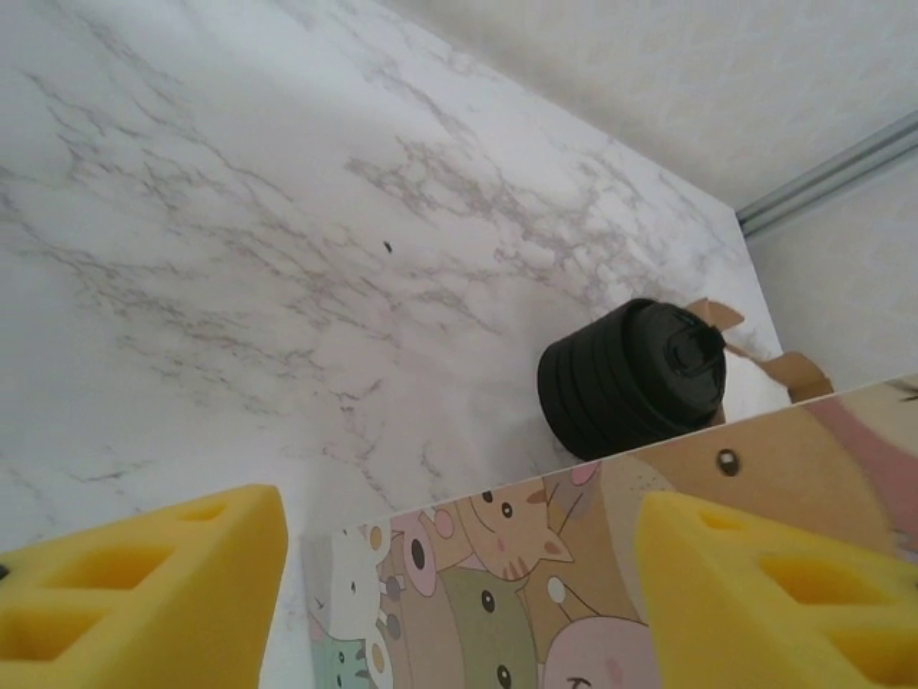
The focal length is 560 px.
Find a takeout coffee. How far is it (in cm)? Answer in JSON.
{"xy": [631, 376], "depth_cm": 31.3}
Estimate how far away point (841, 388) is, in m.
0.655
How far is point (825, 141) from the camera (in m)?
0.650
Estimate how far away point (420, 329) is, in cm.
32.7
